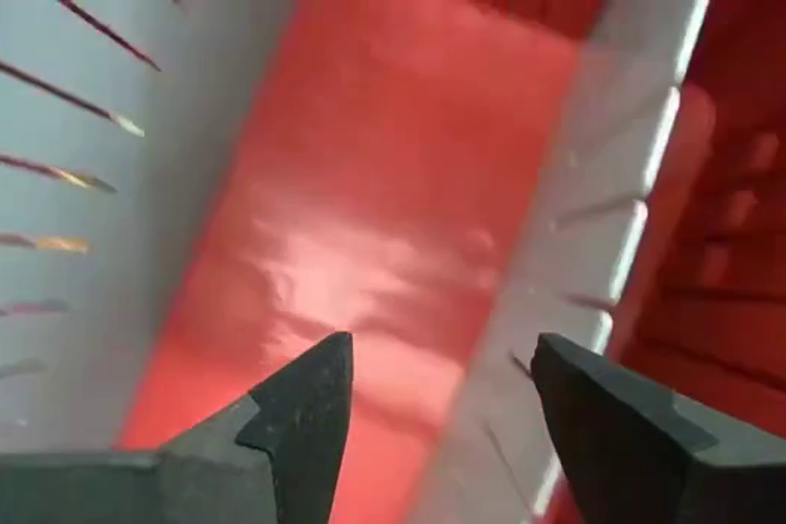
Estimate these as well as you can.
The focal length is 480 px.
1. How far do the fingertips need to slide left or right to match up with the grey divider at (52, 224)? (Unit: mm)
left: 165
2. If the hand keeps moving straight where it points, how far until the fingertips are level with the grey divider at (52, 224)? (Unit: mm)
107
